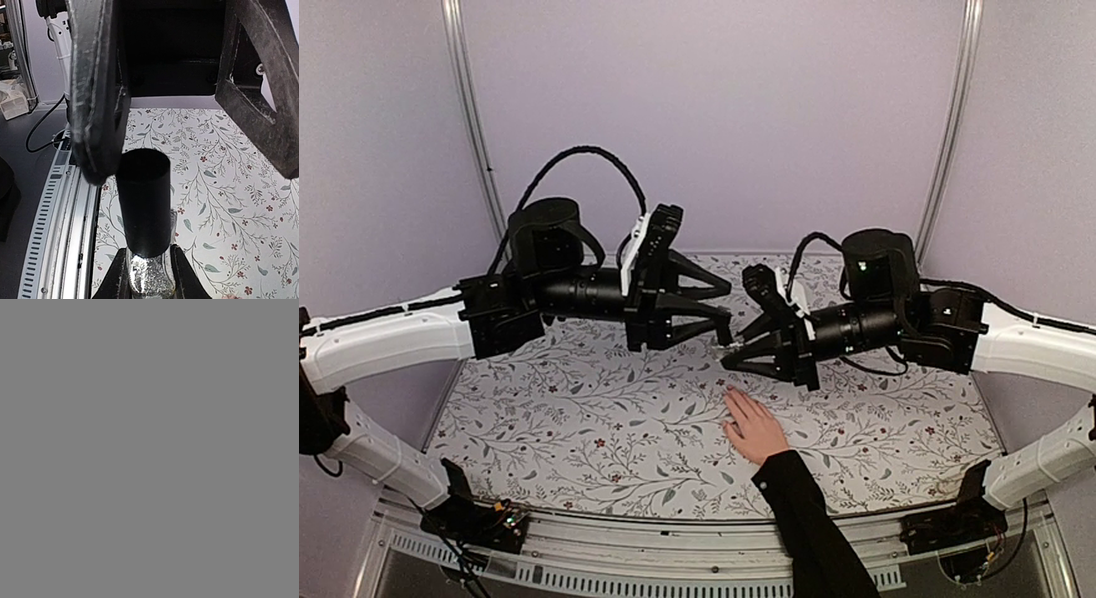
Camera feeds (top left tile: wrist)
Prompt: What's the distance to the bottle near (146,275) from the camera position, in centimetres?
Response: 7.0 cm

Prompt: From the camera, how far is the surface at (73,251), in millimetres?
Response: 346 mm

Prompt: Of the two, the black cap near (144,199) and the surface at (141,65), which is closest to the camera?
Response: the black cap near (144,199)

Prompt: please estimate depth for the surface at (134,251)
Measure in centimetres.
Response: 6.9 cm

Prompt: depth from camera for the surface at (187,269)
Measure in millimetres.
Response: 70 mm

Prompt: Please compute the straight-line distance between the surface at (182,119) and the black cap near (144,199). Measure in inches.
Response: 24.1 in

